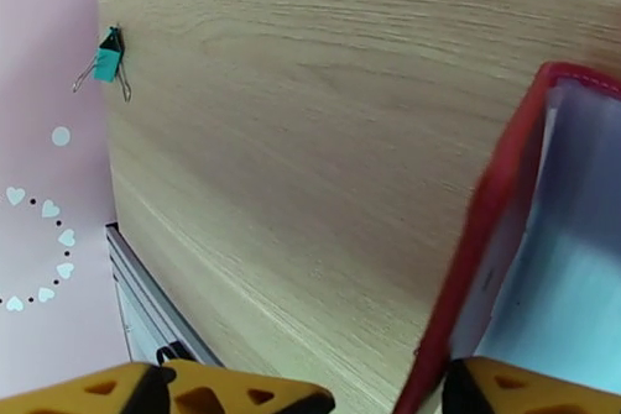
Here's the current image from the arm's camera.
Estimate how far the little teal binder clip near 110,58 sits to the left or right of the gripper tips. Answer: 16.1 cm to the left
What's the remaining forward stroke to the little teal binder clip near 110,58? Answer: 34.2 cm
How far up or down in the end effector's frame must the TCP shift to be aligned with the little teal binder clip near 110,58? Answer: 5.3 cm down
